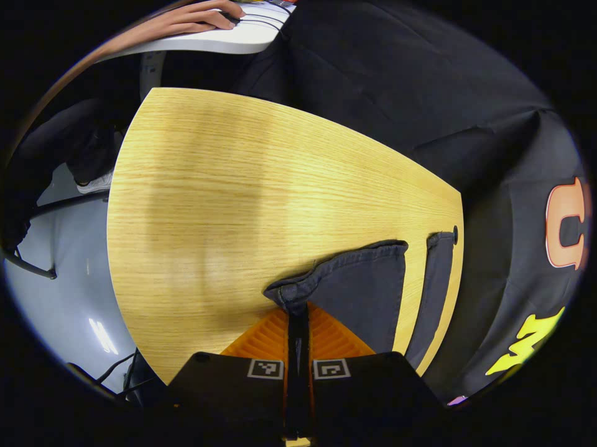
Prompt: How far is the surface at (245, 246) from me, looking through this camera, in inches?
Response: 5.1 inches

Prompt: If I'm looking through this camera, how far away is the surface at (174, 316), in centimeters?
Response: 9.9 centimeters

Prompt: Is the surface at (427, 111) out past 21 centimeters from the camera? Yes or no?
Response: yes

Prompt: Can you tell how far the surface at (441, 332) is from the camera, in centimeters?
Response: 42.7 centimeters

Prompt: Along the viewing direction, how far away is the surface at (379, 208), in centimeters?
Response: 21.2 centimeters

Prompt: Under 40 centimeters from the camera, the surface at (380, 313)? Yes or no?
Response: yes

